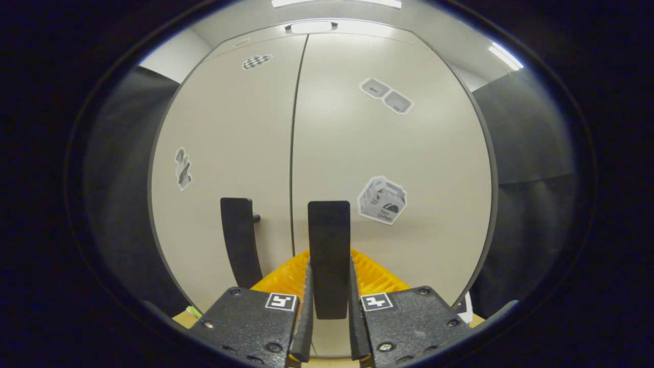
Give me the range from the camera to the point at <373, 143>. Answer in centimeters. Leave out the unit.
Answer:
14.6
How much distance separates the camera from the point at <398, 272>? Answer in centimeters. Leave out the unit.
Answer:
14.0
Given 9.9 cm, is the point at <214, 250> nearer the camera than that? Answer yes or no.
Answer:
No
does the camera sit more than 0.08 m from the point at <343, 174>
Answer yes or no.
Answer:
Yes
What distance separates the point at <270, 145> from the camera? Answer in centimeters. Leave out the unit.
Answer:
14.7
